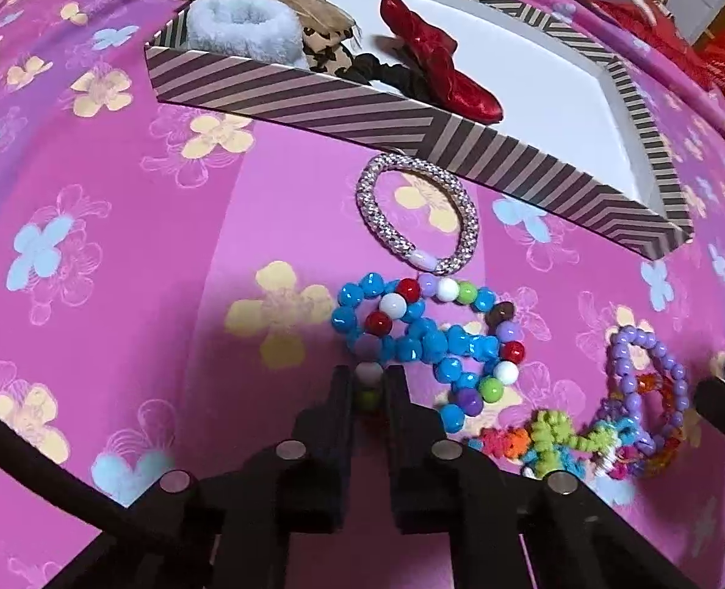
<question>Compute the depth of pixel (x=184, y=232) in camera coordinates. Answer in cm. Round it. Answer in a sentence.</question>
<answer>The camera is 14 cm from pixel (x=184, y=232).</answer>
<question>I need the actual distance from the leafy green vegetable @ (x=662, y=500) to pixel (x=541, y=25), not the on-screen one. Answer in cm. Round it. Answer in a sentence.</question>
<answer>No leafy green vegetable in view, so I can't say.</answer>
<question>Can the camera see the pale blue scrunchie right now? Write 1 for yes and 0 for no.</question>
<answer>1</answer>
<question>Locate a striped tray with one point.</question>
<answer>(x=345, y=106)</answer>
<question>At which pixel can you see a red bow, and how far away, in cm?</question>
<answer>(x=441, y=54), 18 cm</answer>
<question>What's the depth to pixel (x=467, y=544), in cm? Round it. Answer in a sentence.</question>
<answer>Its depth is about 5 cm.</answer>
